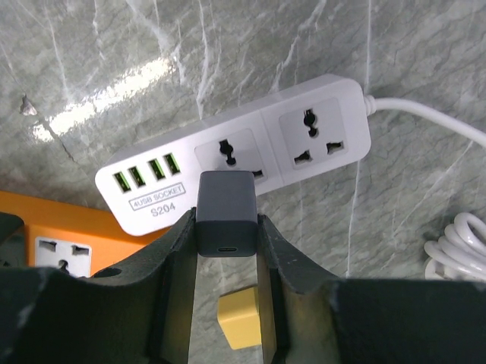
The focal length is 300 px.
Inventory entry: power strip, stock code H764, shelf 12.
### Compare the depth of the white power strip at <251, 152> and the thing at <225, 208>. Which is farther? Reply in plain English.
The white power strip.

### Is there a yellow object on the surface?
Yes, there is a yellow block near the bottom of the photo.

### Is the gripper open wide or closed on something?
Closed on a dark block

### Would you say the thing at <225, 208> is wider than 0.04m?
no

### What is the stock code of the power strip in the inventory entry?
The stock code of the power strip is H764.

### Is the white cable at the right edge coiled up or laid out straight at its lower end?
Coiled up

